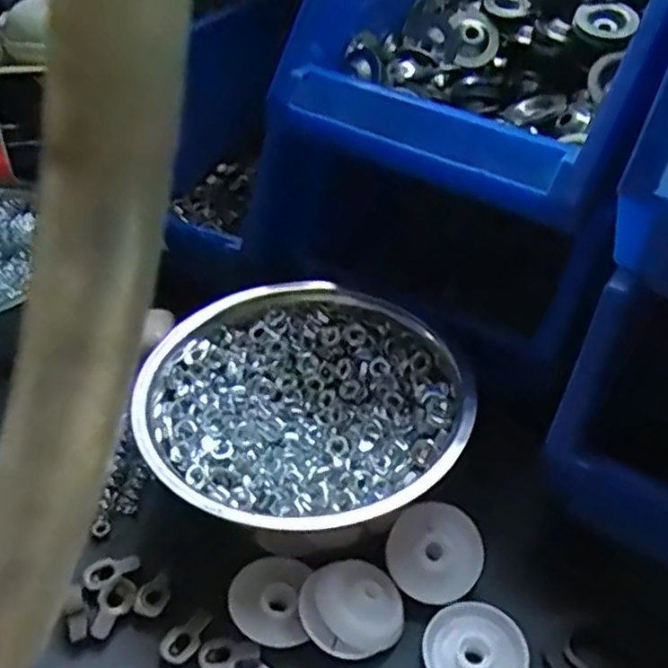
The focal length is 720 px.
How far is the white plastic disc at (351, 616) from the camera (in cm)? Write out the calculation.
Endpoints: (298, 610), (404, 610)
Actual size ~ 5.3 cm
Size in pixels = 404 - 298 = 106 px
Depth = focal length * actual size / size in pixels = 720 * 5.3 / 106 = 36.0 cm
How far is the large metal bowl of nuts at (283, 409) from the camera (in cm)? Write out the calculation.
Endpoints: (130, 409), (476, 409)
Actual size ~ 20.0 cm
Size in pixels = 476 - 130 = 346 px
Depth = focal length * actual size / size in pixels = 720 * 20.0 / 346 = 41.6 cm
